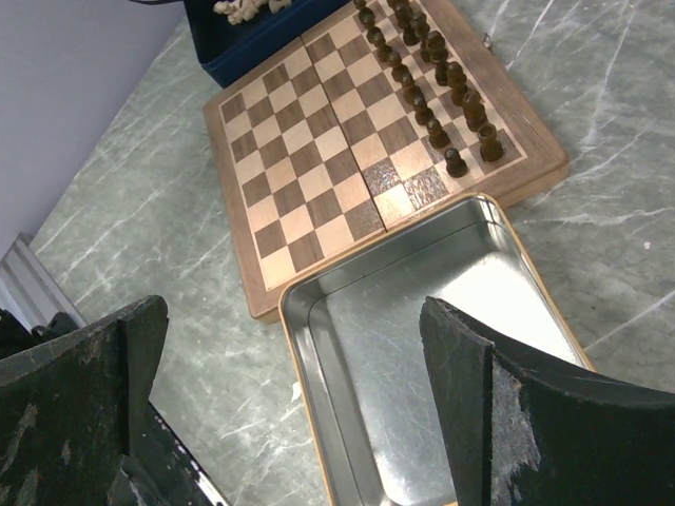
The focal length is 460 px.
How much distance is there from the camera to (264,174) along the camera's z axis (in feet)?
1.51

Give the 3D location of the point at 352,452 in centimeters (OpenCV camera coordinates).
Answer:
(1.1, 15.3, 35.1)

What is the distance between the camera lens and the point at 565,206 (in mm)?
355

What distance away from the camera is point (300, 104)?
1.551 ft

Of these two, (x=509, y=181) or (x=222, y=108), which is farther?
(x=222, y=108)

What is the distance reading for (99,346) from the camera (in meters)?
0.10

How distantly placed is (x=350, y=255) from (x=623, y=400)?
12.10 inches

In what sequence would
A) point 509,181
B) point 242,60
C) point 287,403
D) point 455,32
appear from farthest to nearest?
point 242,60 > point 455,32 > point 287,403 > point 509,181

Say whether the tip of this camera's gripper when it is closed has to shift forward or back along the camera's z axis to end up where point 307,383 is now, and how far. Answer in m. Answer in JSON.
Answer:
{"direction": "forward", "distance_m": 0.194}

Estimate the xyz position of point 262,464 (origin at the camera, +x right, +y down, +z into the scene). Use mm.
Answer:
(-65, 180, 386)

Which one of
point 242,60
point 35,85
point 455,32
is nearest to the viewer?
point 455,32

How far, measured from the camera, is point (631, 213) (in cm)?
33.5

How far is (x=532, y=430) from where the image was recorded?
76 mm

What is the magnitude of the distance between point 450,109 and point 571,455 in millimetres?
368

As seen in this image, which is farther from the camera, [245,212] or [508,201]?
[245,212]

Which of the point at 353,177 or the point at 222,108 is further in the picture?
the point at 222,108

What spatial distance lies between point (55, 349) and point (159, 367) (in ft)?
1.33

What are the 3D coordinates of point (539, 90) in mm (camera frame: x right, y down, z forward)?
(170, -138, 395)

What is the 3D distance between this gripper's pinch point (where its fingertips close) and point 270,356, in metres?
0.28

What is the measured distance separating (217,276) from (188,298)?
0.04 metres

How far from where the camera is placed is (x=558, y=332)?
32.5cm

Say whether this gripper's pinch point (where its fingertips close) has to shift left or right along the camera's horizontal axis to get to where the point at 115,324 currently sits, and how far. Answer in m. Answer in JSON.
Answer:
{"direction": "left", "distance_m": 0.041}

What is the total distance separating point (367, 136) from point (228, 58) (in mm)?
207

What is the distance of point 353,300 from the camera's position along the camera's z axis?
1.302 feet

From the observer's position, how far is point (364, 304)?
39.2cm

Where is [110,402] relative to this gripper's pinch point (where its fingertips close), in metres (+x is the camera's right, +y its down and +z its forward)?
(-0.039, 0.017, -0.043)

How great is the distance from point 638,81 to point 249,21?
453 mm
